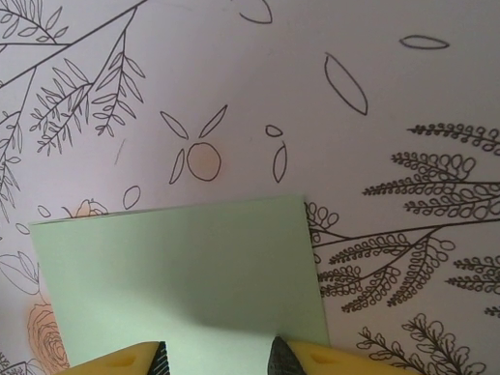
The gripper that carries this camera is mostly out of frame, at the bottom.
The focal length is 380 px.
- Find the offset of the pale mint-green square paper sheet at pixel 210,280 from the fingertip point, expressed in the gripper frame. [cm]
- 0.4 cm left, 1.5 cm up, 1.1 cm forward
